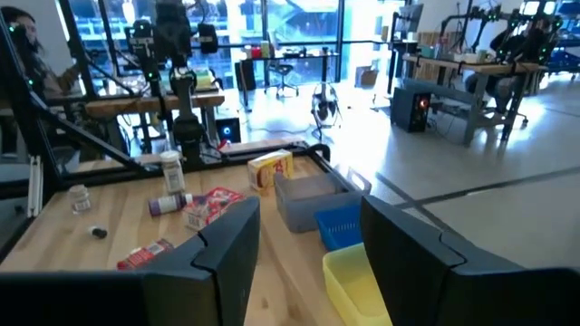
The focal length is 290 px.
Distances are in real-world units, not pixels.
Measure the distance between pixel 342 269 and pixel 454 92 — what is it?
10.582 ft

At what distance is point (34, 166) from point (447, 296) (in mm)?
931

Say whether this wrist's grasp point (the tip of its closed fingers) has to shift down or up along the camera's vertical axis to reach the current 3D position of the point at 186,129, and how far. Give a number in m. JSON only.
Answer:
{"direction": "up", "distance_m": 0.108}

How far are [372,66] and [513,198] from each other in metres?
3.118

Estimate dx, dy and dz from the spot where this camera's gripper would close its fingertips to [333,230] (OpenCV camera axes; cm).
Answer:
(8.4, 12.2, 49.7)

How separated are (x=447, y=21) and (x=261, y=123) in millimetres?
2548

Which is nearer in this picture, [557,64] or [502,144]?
[502,144]

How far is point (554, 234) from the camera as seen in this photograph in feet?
5.962

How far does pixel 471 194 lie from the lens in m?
2.262

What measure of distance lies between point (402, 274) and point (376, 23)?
5089 millimetres

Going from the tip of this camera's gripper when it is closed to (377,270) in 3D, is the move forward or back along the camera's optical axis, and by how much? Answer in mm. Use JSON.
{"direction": "back", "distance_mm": 18}

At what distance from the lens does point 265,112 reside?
4.013 m

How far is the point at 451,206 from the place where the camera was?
2.109m

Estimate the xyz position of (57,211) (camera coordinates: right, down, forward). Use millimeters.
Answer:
(-547, 117, 693)

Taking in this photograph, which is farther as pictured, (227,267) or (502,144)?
(502,144)

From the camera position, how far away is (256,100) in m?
4.592

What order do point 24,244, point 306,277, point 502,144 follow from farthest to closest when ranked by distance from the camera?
point 502,144 > point 24,244 > point 306,277

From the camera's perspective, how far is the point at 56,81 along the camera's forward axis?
67.55 inches

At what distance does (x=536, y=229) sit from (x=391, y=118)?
214.1cm

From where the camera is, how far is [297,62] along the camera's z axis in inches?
179.28

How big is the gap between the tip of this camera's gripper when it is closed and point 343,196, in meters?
0.504

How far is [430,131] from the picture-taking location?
137.81 inches

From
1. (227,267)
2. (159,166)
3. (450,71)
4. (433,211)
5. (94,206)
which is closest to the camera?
(227,267)

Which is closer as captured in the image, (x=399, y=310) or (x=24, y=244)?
(x=399, y=310)

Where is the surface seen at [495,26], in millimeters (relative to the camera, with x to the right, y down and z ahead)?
(2409, -1573, 3385)

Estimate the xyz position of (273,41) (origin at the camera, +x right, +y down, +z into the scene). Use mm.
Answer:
(-210, -1724, 4193)

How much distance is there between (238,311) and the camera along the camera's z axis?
3.04 inches
